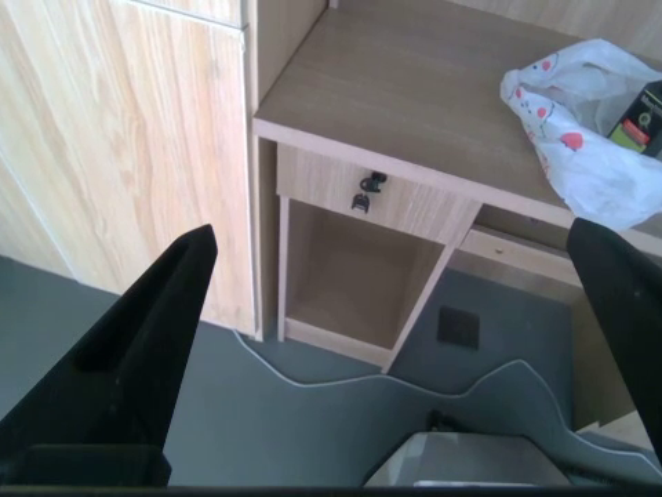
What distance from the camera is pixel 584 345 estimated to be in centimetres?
112.3

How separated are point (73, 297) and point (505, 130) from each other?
1036 mm

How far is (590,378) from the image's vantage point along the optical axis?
105.8 centimetres

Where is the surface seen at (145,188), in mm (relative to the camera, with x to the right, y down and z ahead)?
(-300, -97, 745)

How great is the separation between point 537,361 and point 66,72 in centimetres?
116.5

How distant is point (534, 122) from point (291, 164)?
0.321 metres

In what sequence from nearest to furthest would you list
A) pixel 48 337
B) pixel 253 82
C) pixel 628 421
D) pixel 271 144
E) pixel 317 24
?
pixel 253 82 < pixel 271 144 < pixel 317 24 < pixel 628 421 < pixel 48 337

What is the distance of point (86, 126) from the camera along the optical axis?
67.1 centimetres

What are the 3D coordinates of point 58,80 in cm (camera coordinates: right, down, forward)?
(-36.6, -22.6, 62.3)

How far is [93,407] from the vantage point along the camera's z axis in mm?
74

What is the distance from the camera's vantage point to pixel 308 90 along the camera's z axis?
63.4 cm

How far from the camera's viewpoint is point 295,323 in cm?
104.0

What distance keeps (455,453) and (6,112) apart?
2.913 feet

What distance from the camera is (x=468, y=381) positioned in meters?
1.105

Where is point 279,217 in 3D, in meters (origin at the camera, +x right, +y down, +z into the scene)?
(-0.093, -0.055, 0.827)

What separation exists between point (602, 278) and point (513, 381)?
1.128 meters

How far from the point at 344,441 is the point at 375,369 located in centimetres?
18.6

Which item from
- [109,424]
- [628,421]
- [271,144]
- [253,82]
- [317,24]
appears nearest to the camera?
[109,424]

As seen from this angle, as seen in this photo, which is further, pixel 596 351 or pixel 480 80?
pixel 596 351

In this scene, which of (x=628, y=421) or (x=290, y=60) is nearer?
(x=290, y=60)

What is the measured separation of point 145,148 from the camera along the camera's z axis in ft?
2.211

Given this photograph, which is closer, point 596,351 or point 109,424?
point 109,424

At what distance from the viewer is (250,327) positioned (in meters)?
1.026
